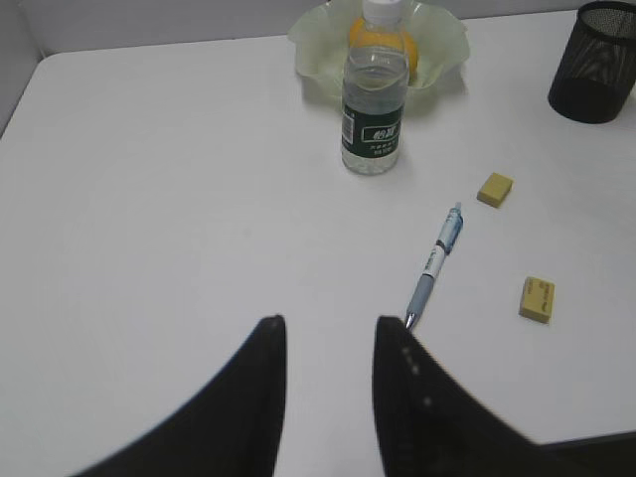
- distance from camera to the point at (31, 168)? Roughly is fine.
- 522 mm.
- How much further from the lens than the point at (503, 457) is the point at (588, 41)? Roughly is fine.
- 434 mm.
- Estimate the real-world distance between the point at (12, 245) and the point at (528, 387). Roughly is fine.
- 452 mm.
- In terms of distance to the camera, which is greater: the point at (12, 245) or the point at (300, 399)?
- The point at (12, 245).
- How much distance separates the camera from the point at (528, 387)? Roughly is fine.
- 353 mm.
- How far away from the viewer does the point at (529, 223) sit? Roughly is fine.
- 453 mm.
